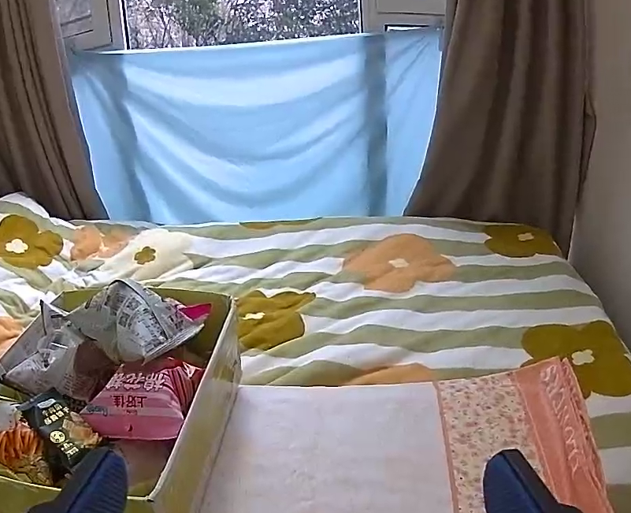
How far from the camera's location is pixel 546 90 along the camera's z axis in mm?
1308

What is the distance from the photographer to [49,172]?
1.57 m

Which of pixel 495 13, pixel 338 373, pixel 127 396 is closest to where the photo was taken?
pixel 127 396

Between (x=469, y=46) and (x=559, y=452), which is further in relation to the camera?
(x=469, y=46)

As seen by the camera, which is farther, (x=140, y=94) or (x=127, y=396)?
(x=140, y=94)

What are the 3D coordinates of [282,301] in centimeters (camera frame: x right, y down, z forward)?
(-7.3, 9.9, 106.7)

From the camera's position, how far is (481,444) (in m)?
0.47

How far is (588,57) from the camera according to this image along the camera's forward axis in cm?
126.1

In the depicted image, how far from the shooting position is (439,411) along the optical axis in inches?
20.50

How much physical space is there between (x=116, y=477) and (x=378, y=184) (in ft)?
5.26

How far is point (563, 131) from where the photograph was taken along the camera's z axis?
4.417ft

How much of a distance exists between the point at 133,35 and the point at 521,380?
1653 mm

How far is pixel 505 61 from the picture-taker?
1328 millimetres

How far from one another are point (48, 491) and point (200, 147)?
4.774 ft

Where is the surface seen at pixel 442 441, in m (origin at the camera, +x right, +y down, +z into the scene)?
(0.138, 0.195, 0.480)

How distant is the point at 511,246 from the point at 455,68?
1.804 feet

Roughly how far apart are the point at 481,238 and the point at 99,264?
3.486 ft

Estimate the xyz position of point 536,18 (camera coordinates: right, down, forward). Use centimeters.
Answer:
(67.0, -75.2, 125.1)

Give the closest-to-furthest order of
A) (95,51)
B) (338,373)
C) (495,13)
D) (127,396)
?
(127,396) < (338,373) < (495,13) < (95,51)

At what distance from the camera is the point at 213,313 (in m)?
0.53

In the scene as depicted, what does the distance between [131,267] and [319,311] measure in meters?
0.55

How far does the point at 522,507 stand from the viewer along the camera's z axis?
0.09 metres
